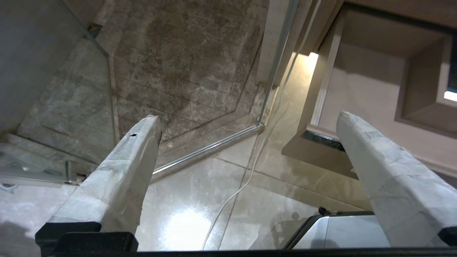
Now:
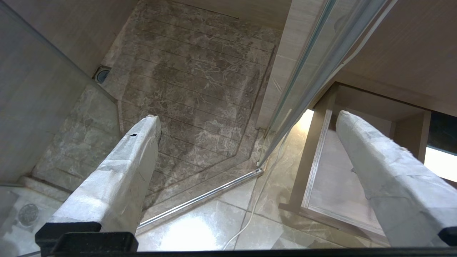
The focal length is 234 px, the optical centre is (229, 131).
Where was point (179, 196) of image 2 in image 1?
[174, 152]
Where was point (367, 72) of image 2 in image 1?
out of view
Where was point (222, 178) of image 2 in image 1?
[220, 133]
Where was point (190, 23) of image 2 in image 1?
out of view
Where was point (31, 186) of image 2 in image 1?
[15, 142]
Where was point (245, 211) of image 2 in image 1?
[244, 169]
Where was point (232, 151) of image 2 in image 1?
[231, 106]
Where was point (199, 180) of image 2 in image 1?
[195, 137]
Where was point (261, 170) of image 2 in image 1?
[262, 124]
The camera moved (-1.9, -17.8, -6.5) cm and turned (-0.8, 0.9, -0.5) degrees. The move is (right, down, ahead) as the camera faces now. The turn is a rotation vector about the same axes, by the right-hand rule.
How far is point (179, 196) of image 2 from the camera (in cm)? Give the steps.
In image 1: (174, 152)
Lens distortion: small
With the camera's turn undone = (174, 152) rotated by (0.8, -0.9, 0.5) degrees = (170, 148)
Shift in y = 148 - 196 = -48 px
Pixels from centre = 148 - 131 = 17 px
Depth = (focal length * move down - pixels from centre * move ahead) / shift = (234 * (-17.8) - 17 * (-6.5)) / (-48) = (-4165.2 - (-110.5)) / (-48) = -4054.7 / (-48) = 84.5 cm
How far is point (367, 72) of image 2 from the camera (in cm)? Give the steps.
In image 1: out of view, so can't triangulate
Estimated depth: about 51.9 cm
